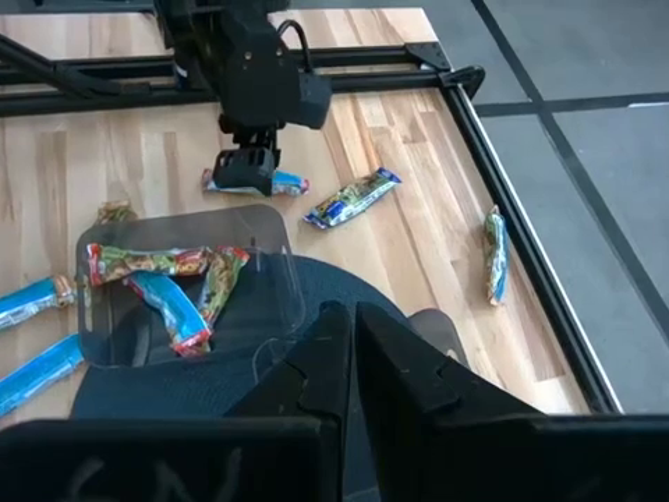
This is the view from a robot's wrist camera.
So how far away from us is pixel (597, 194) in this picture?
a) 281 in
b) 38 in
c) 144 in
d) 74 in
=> d
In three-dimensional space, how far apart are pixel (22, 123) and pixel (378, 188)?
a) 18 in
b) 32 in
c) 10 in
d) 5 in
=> a
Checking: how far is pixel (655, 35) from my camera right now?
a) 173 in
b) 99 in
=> b
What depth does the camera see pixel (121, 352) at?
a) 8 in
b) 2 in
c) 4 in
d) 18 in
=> d
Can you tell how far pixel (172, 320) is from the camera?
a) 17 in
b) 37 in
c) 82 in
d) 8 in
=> a
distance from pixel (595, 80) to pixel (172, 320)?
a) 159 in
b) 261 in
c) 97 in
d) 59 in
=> c
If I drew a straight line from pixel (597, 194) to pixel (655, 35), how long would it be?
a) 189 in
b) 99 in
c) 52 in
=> c
